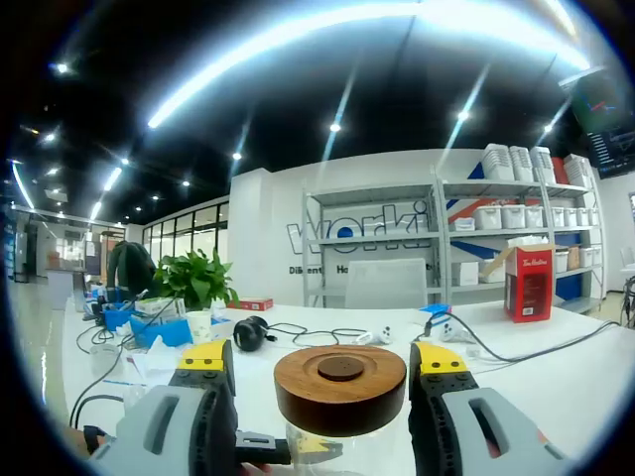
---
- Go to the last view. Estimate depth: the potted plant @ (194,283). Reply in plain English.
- The potted plant @ (194,283) sits 0.59 m from the camera.
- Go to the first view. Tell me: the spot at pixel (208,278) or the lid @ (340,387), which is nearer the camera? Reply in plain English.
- Checking the spot at pixel (208,278) against the lid @ (340,387), the one with less depth is the lid @ (340,387).
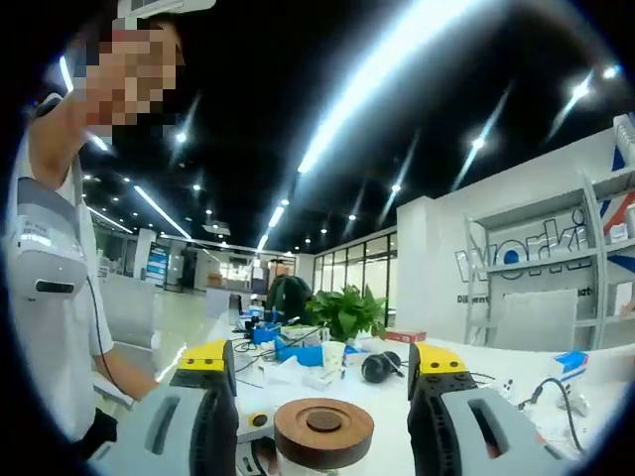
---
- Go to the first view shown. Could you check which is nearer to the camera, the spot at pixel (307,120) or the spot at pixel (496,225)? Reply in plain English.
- Of the spot at pixel (307,120) and the spot at pixel (496,225), the one in front from the camera's view is the spot at pixel (496,225).
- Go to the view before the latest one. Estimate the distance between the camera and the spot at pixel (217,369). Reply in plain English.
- From where the picture was taken, the spot at pixel (217,369) is about 0.07 m away.
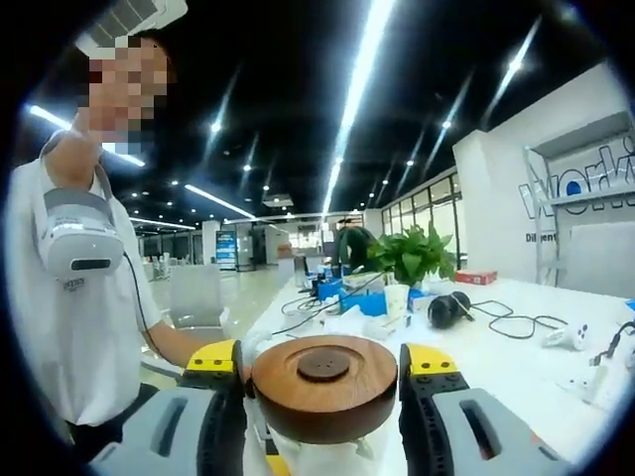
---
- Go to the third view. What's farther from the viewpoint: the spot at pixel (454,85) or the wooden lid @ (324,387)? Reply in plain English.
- Of the spot at pixel (454,85) and the wooden lid @ (324,387), the camera is farther from the spot at pixel (454,85).
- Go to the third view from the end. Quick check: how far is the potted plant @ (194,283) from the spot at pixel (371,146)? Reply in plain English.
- The potted plant @ (194,283) and the spot at pixel (371,146) are 2.87 m apart.
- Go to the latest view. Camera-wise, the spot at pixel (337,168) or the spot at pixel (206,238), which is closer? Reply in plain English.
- Between the spot at pixel (337,168) and the spot at pixel (206,238), the one more in the foreground is the spot at pixel (337,168).
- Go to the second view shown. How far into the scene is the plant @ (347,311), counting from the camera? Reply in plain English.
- Along the camera's viewing axis, the plant @ (347,311) is 0.80 m out.
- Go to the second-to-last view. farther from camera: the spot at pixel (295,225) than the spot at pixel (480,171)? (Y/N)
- Y
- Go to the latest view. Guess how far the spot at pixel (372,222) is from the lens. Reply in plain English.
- Seen from the camera, the spot at pixel (372,222) lies at a depth of 5.26 m.
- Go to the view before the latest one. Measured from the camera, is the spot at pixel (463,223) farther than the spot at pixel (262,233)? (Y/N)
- N
